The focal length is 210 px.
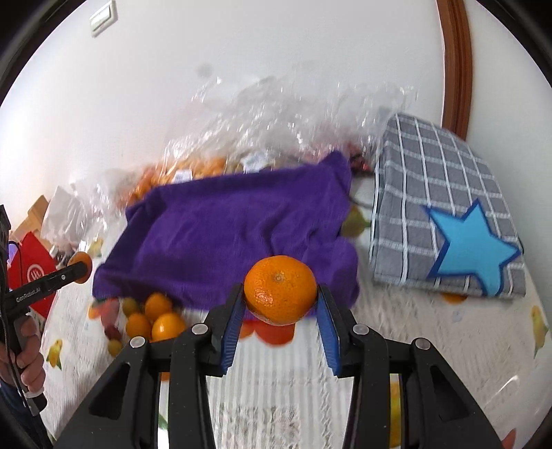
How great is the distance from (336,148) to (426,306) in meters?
0.258

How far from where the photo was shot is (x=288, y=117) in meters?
0.339

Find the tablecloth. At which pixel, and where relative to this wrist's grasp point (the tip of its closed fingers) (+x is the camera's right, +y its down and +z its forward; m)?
(414,331), offset (0.127, 0.056, 0.029)

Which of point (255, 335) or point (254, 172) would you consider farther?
point (254, 172)

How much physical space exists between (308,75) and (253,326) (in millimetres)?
454

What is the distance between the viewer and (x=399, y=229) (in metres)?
0.218

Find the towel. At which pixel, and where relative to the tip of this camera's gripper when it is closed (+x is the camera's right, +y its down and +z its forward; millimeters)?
[235, 235], offset (-61, -36, 150)

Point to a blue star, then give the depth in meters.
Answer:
[449,221], 0.210 meters

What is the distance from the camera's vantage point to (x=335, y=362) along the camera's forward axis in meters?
0.064

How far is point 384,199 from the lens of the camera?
243mm

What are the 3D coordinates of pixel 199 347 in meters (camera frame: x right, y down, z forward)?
(-0.029, 0.041, 0.065)

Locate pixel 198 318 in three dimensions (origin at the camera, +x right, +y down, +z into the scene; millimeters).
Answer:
(-89, 91, 206)

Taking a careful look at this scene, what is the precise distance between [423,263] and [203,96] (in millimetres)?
496

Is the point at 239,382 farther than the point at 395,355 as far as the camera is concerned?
Yes

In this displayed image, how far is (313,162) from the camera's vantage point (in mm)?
333

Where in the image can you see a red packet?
[31, 273]

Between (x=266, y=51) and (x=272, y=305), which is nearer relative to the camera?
(x=272, y=305)

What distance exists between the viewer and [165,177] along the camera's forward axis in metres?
0.408

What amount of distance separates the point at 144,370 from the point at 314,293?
0.087 m

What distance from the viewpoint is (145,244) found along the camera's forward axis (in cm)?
30.1

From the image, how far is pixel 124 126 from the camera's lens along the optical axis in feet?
1.279
